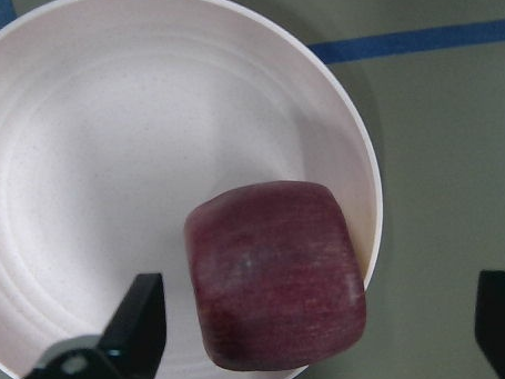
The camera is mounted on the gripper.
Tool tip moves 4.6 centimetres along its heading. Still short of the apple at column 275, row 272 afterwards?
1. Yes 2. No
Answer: 2. No
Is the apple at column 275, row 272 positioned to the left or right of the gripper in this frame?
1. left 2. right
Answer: 1. left
